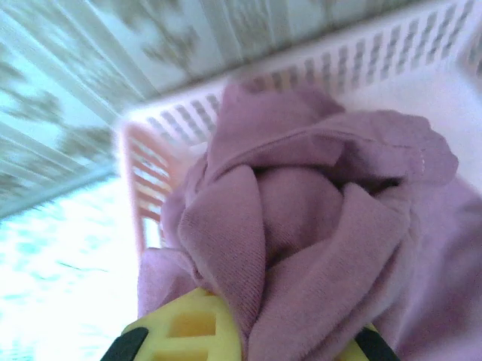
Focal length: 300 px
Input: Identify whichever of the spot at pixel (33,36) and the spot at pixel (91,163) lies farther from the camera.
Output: My answer is the spot at pixel (91,163).
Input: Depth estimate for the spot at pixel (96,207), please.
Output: Maybe 334 millimetres.
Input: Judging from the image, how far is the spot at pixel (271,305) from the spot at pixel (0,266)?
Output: They're about 402 millimetres apart.
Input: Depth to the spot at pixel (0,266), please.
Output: Roughly 337 millimetres.
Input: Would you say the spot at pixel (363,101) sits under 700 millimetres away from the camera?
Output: Yes.
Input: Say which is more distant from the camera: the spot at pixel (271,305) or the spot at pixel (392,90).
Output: That's the spot at pixel (392,90).
